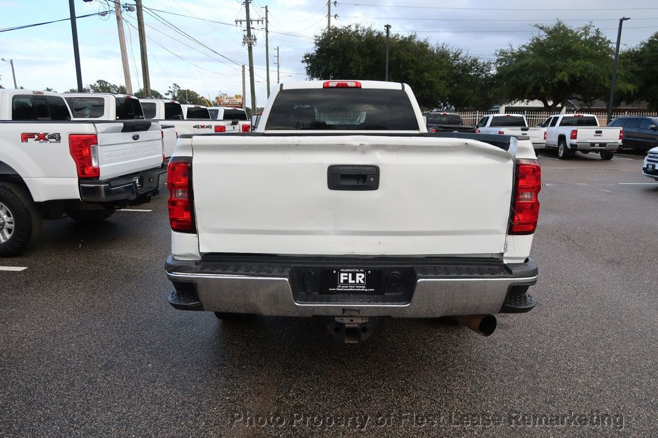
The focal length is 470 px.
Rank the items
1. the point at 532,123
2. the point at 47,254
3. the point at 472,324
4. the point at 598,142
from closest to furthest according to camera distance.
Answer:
the point at 472,324 < the point at 47,254 < the point at 598,142 < the point at 532,123

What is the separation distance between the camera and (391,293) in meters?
2.79

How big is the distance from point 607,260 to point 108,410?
19.0 feet

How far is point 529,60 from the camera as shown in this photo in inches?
1500

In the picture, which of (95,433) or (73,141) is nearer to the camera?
(95,433)

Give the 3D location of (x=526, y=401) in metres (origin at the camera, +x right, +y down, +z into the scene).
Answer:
(1.24, 1.14, 2.97)

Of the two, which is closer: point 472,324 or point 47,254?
point 472,324

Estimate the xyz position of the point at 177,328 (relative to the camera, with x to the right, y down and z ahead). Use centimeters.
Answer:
(-125, 91, 393)

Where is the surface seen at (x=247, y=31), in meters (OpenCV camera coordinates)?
(-7.12, -16.41, 41.56)

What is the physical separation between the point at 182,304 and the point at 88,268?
3367mm

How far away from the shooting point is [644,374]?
128 inches

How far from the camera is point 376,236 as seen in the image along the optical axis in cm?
277

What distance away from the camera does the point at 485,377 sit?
10.6 feet

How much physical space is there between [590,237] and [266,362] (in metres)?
5.79

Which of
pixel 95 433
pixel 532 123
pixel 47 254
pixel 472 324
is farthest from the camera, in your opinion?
pixel 532 123

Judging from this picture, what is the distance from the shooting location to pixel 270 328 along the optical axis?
3904 millimetres

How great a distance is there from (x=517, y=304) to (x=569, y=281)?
2.78 m

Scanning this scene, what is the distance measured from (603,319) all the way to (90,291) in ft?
16.0

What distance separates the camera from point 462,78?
49.0m

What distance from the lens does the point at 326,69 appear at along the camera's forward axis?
43.3 m

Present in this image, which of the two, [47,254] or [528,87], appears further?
[528,87]

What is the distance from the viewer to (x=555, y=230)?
757 cm

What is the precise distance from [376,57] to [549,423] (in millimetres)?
42725
